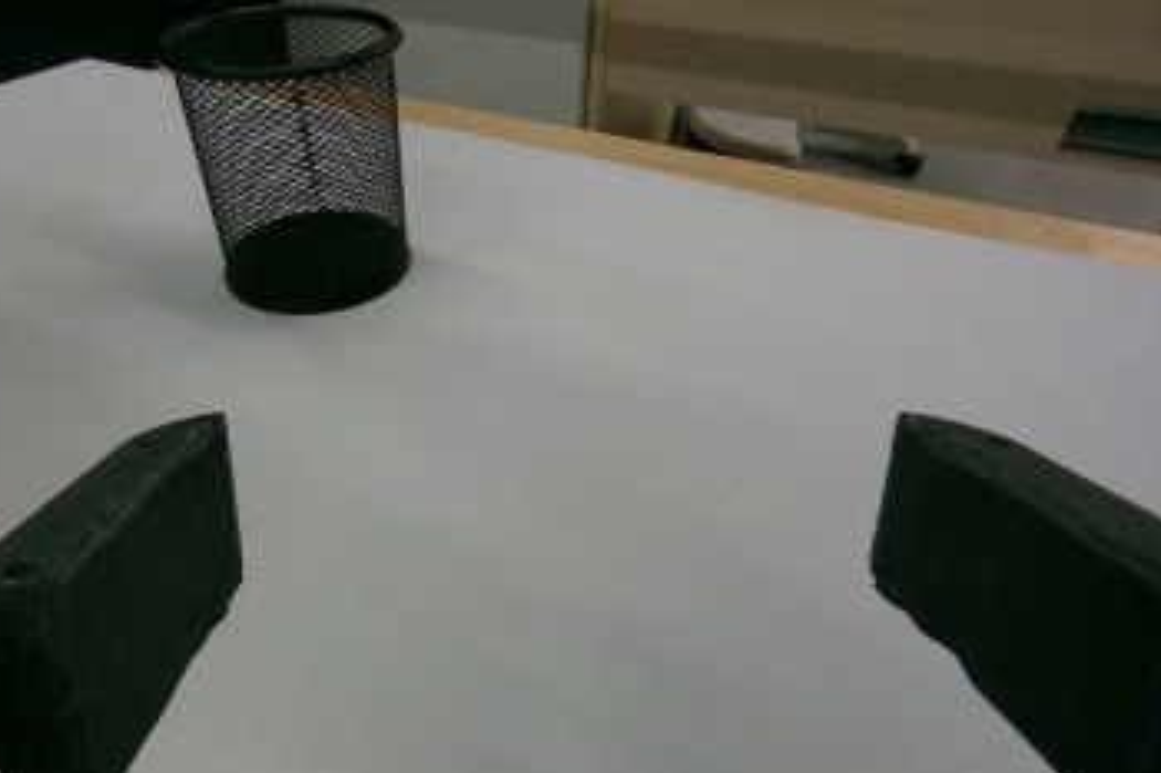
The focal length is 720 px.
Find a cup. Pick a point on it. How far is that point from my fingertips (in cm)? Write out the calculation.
Where the fingertips would meet: pixel (546, 439), depth: about 11.2 cm
Cup: pixel (300, 150), depth: about 25.7 cm
Ahead = object depth - fingertip depth = 25.7 - 11.2 = 14.5 cm
Right of the fingertips: about -7.6 cm
Down from the fingertips: about -9.4 cm
Total distance = sqrt(ahead^2 + right^2 + down^2) = sqrt(14.5^2 + (-7.6)^2 + (-9.4)^2) = 18.9 cm
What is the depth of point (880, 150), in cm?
190.4
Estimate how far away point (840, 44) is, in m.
1.211
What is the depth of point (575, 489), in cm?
22.2
